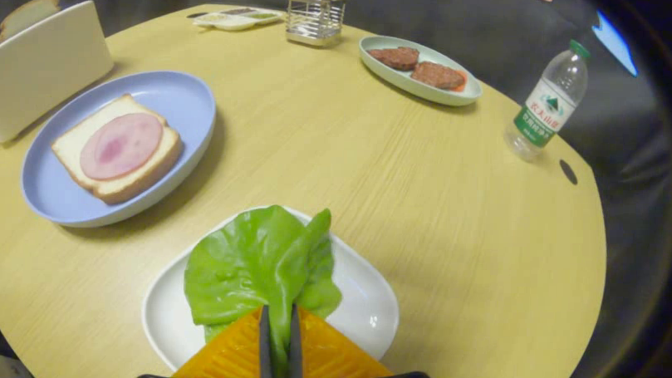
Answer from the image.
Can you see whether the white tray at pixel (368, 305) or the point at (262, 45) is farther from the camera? the point at (262, 45)
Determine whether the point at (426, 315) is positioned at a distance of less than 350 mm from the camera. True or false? true
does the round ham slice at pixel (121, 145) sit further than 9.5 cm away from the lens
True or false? true
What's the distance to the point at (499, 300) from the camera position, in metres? 0.190 m
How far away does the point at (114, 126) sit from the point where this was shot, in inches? 7.2 in
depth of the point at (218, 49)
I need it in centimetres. 36.1 cm
